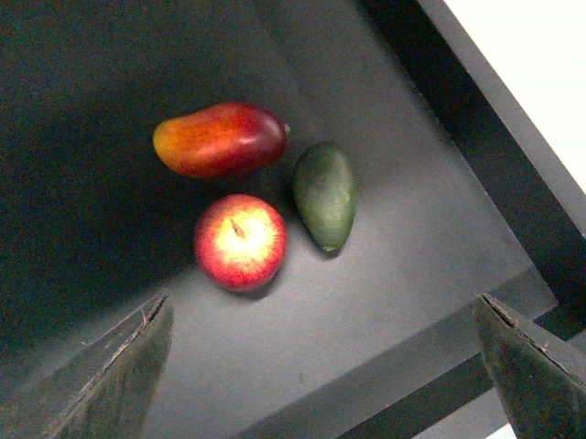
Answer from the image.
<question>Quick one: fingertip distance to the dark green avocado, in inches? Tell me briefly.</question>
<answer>Something like 9.1 inches.</answer>
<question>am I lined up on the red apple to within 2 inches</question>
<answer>No</answer>
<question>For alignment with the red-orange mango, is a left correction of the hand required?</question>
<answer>Yes</answer>
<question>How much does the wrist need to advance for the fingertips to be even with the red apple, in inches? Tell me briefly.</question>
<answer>Looks like 6.0 inches.</answer>
